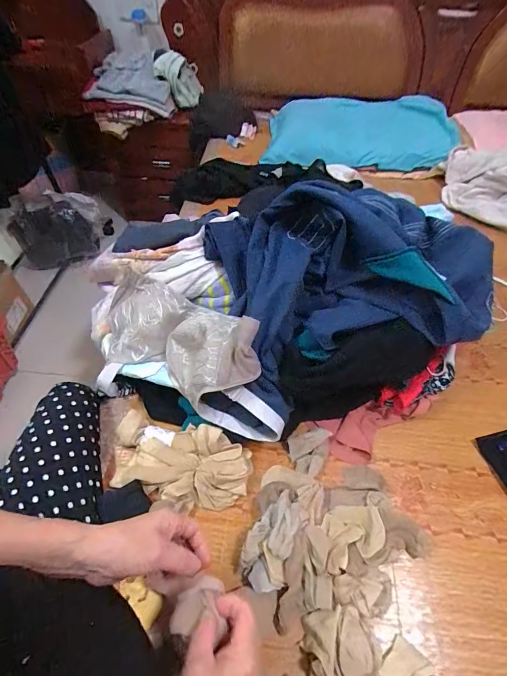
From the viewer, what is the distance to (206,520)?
545 millimetres

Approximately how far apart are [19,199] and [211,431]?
136.2 cm

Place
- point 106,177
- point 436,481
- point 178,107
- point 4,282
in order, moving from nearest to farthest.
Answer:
point 436,481, point 4,282, point 178,107, point 106,177

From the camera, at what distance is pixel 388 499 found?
566 mm

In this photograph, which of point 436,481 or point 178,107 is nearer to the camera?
point 436,481

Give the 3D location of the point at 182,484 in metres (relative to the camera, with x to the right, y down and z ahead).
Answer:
(-0.110, 0.226, 0.543)

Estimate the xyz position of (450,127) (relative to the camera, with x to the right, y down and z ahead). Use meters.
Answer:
(0.699, -0.746, 1.241)

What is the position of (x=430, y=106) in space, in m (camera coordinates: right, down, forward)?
(0.629, -0.821, 1.244)

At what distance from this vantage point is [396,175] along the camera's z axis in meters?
1.25

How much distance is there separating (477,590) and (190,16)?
6.257 ft

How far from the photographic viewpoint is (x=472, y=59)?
1.36 m

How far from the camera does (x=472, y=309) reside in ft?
1.97

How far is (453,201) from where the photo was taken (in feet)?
3.78

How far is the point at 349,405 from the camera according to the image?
641 millimetres

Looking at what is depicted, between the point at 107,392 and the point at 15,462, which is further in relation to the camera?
the point at 107,392

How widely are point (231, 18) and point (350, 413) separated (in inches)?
61.84

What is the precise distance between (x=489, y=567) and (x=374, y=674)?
228 millimetres

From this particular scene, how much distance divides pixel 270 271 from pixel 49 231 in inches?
50.53

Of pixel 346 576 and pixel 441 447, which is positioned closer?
pixel 346 576

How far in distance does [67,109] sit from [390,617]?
5.964 feet

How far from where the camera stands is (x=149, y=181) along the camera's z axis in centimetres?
166.5

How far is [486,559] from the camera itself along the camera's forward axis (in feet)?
1.71

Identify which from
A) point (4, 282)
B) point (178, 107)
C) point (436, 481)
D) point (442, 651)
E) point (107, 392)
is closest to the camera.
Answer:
point (442, 651)
